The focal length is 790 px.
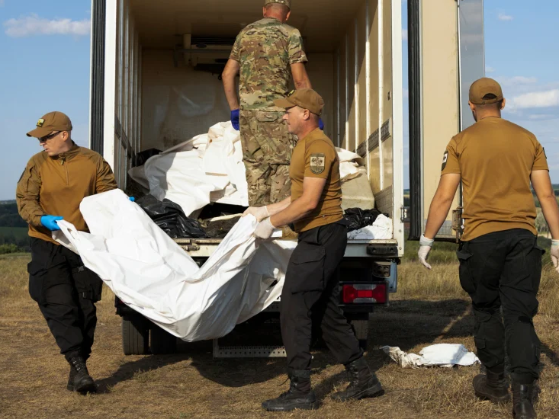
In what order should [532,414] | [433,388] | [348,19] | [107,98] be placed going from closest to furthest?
[532,414] → [433,388] → [107,98] → [348,19]

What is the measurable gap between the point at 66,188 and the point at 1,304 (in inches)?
265

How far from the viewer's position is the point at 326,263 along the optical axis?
4.40 meters

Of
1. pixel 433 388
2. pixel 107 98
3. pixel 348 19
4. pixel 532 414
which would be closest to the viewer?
pixel 532 414

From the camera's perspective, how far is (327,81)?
8918mm

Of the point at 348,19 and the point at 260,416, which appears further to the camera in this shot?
the point at 348,19

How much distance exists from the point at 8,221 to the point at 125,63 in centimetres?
6862

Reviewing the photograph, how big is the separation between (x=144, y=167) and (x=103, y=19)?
1.77 m

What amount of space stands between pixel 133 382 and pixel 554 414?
2670 millimetres

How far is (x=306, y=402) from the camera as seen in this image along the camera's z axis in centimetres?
432

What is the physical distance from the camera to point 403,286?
41.1 ft

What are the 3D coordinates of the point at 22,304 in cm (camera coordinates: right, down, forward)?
(-362, 134, 1111)

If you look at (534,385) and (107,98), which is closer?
(534,385)

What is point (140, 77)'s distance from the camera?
8.60 m

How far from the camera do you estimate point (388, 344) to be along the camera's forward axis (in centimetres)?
696

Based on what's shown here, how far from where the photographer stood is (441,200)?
14.1 ft

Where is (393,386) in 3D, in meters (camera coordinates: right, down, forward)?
(0.71, 1.10, 4.95)

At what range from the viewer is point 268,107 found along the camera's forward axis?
19.4ft

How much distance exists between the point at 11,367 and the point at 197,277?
227 centimetres

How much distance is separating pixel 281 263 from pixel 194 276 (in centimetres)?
70

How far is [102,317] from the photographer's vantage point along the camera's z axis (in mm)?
9442

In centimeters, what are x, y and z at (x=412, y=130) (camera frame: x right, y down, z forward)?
(101, -60, 604)

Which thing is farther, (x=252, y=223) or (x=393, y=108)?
(x=393, y=108)
